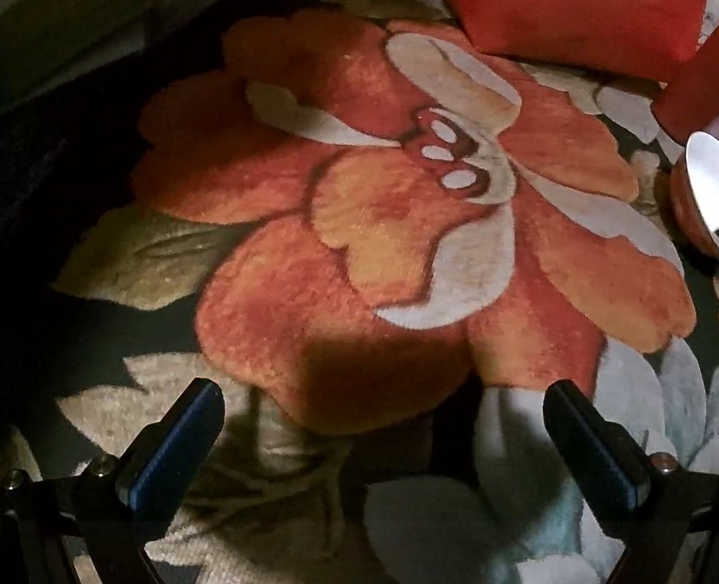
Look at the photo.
| distance camera to point <430, 434> (centimetres) | 15.3 |
| depth at point <696, 239> (centimetres) | 21.1 |
| range to point <212, 401> (centimetres) | 10.7 |
